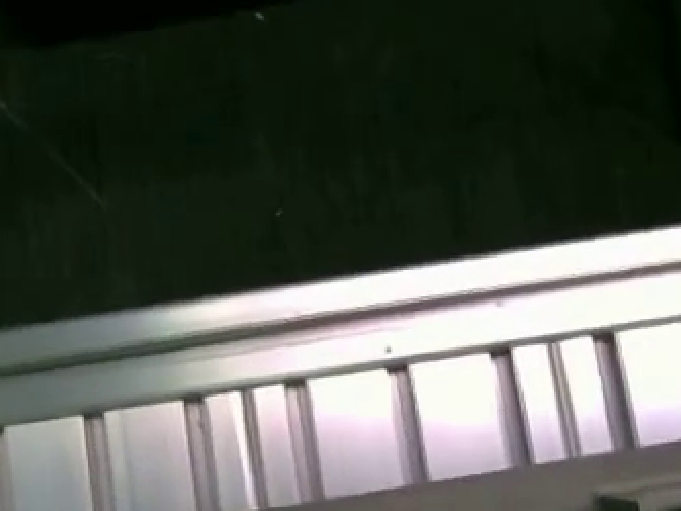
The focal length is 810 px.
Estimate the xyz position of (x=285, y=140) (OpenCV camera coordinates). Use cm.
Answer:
(-7.6, -15.5, 112.9)

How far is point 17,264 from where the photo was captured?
1.086 meters

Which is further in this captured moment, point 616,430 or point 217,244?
point 217,244

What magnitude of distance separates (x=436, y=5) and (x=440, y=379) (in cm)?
95.6

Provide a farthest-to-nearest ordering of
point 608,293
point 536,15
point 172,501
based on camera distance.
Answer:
point 536,15, point 608,293, point 172,501

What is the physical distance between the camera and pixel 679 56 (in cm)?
116.4

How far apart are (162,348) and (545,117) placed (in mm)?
931

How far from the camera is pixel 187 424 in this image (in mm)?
300

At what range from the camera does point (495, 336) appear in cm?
30.9

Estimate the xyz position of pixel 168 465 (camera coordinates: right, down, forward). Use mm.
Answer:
(-65, 79, 296)

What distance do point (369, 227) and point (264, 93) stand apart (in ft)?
0.778

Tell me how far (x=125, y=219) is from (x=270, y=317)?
84.1 centimetres

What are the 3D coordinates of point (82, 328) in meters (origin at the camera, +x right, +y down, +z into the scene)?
(-0.099, 0.028, 0.306)

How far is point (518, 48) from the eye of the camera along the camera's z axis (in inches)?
45.71

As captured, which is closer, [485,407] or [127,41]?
[485,407]

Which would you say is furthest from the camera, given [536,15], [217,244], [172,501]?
[536,15]

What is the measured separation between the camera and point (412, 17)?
1168 mm

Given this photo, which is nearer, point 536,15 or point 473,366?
point 473,366

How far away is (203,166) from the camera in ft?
3.671

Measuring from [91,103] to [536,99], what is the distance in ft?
2.009

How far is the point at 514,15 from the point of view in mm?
1170

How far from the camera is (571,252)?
31.6 centimetres

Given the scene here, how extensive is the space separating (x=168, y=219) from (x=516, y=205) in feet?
1.542
